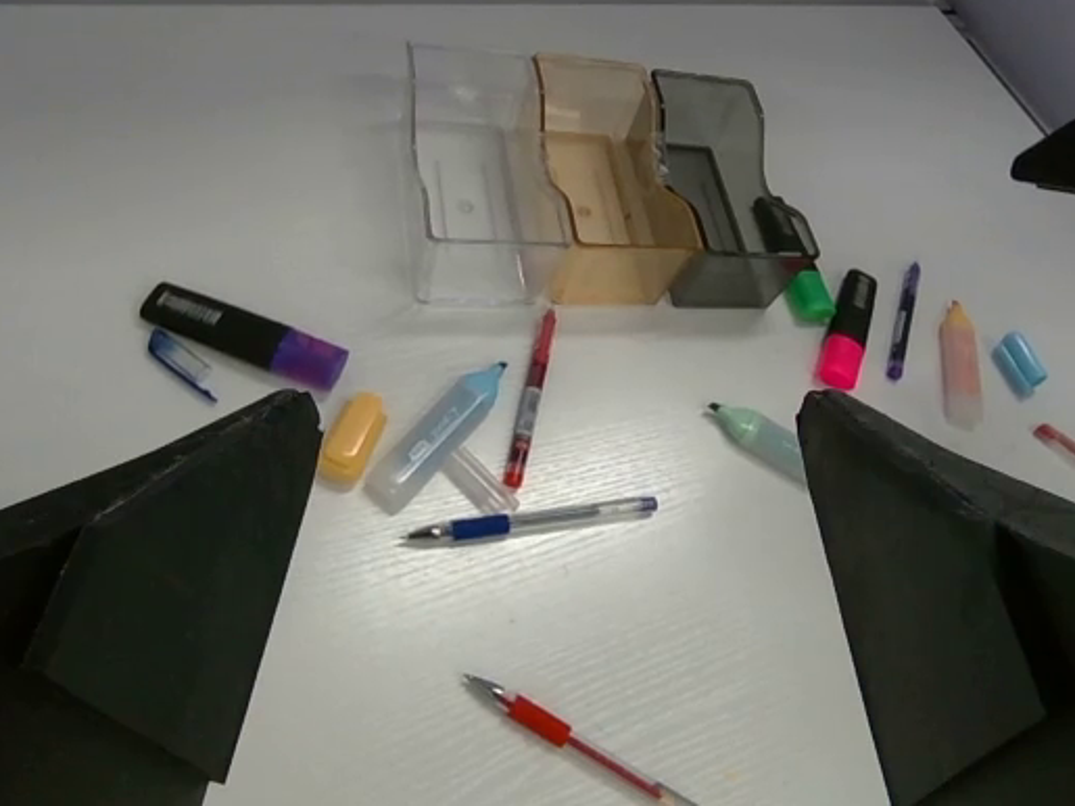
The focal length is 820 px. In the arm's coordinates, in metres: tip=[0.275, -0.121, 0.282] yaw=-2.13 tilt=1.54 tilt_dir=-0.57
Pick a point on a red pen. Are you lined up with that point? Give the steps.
Red pen: at (524, 424)
Spot straight below the gripper: (403, 713)
Gap right in the picture ≈ 0.046 m
Gap up in the picture ≈ 0.145 m
Picture right, in the arm's axes = (cos(yaw), sin(yaw)) = (cos(-2.13), sin(-2.13)) = (-0.531, -0.848)
Picture up, in the arm's axes = (-sin(yaw), cos(yaw)) = (0.848, -0.531)
Move = gap right × picture right + gap up × picture up = 0.046 × (-0.531, -0.848) + 0.145 × (0.848, -0.531) = (0.099, -0.116) m
Target = tip + move = (0.275, -0.121) + (0.099, -0.116) = (0.374, -0.237) m
Length of the move = √(0.099² + (-0.116)²) = 0.153 m
Lined up (within 0.02 m)? 0.153 ≥ 0.02, so no
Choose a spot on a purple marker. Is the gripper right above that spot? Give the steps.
Purple marker: at (259, 341)
Spot straight below the gripper: (403, 713)
Gap right in the picture ≈ -0.097 m
Gap up in the picture ≈ 0.167 m
Picture right, in the arm's axes = (cos(yaw), sin(yaw)) = (cos(-2.13), sin(-2.13)) = (-0.531, -0.848)
Picture up, in the arm's axes = (-sin(yaw), cos(yaw)) = (0.848, -0.531)
Move = gap right × picture right + gap up × picture up = -0.097 × (-0.531, -0.848) + 0.167 × (0.848, -0.531) = (0.193, -0.006) m
Target = tip + move = (0.275, -0.121) + (0.193, -0.006) = (0.468, -0.127) m
Length of the move = √(0.193² + (-0.006)²) = 0.193 m
Lined up (within 0.02 m)? 0.193 ≥ 0.02, so no
